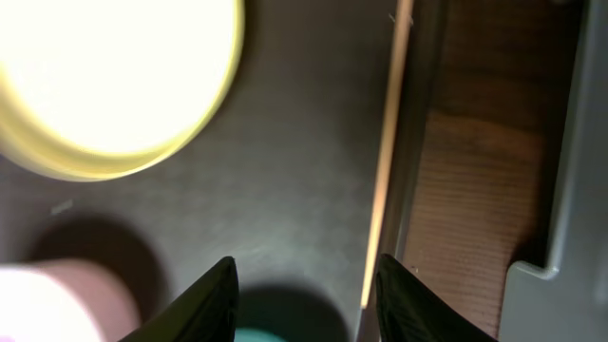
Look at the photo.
Query: How far away from the viewer does the spot at pixel [546, 18] sit? Round it. Tell me briefly.
Result: That's 18 cm.
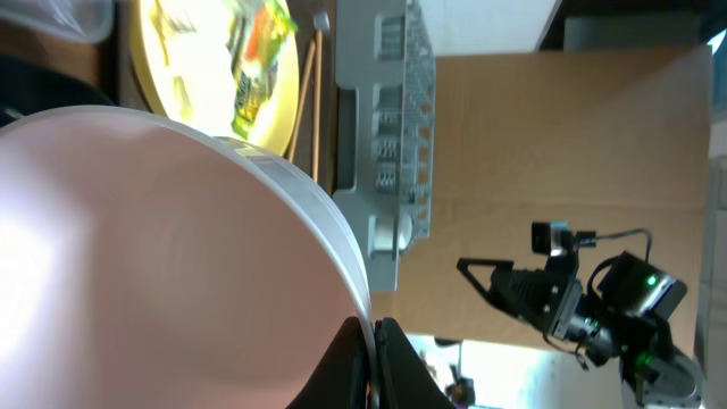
Query: How far away from the viewer does the spot at pixel [312, 192] sit? Round it. Tell me briefly.
Result: That's 11 cm.
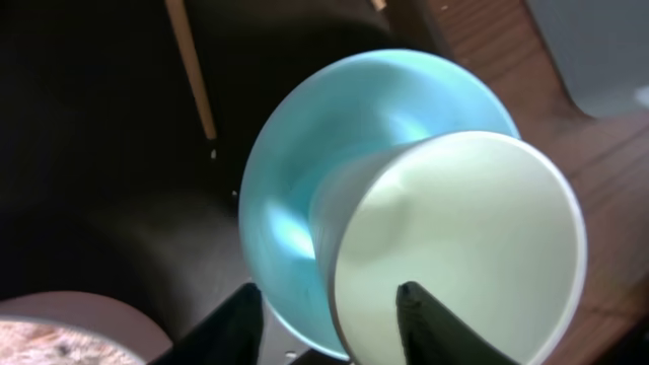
Query: How far away from the viewer does the spot at pixel [163, 243] sit? Round it. Tell me briefly.
Result: That's 15 cm.
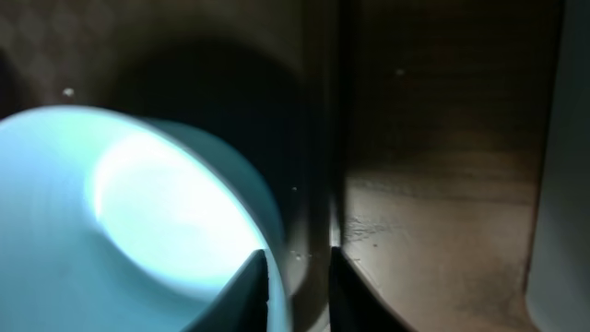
Query: How far away from the viewer does the spot at pixel [355, 183] sit? Round it. Tell me briefly.
Result: That's 12 cm.
